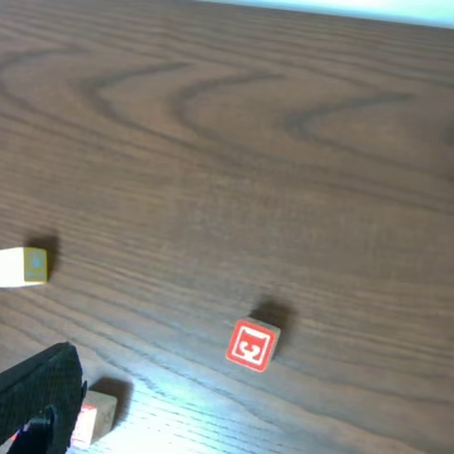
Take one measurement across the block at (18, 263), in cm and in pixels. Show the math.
Actual size ≈ 3.2 cm
Endpoints: (18, 247), (18, 286)
Apparent size = 286 - 247 = 39 px
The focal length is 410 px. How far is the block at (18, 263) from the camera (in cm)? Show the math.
Distance = focal length * actual size / apparent size = 410 * 3.2 / 39 = 33.6 cm
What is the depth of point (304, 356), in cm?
31.9
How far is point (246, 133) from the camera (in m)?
0.356
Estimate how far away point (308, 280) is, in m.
0.328
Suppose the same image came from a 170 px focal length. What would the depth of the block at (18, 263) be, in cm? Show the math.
Distance = focal length * actual size / apparent size = 170 * 3.2 / 39 = 13.9 cm
